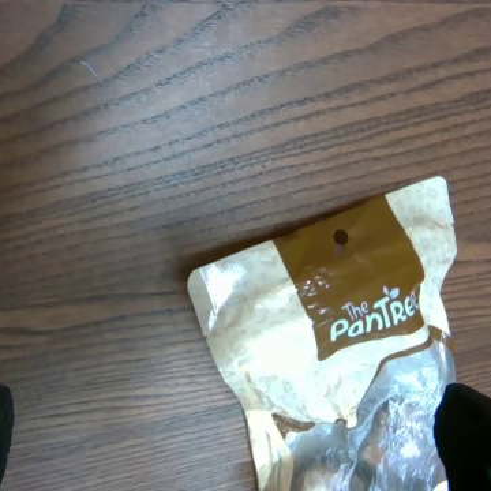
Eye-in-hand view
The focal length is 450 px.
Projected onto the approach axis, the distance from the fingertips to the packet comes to 91 millimeters.
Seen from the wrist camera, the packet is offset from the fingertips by 44 millimeters to the right.
